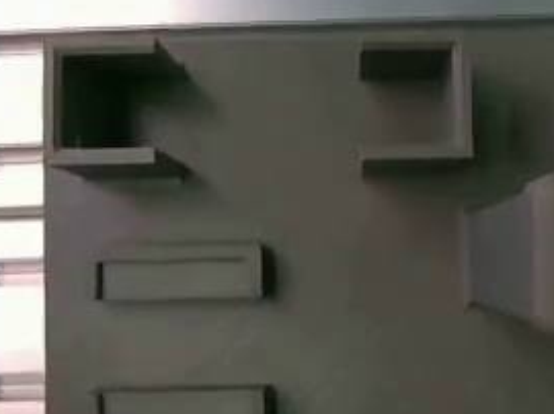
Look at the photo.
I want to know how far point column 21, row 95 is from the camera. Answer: 29.3 cm
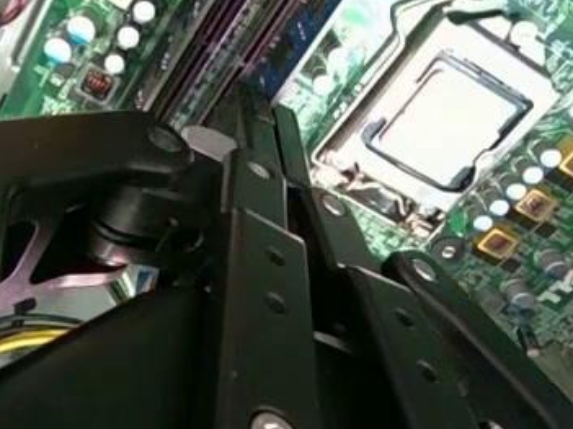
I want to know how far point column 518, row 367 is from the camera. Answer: 11.3 cm
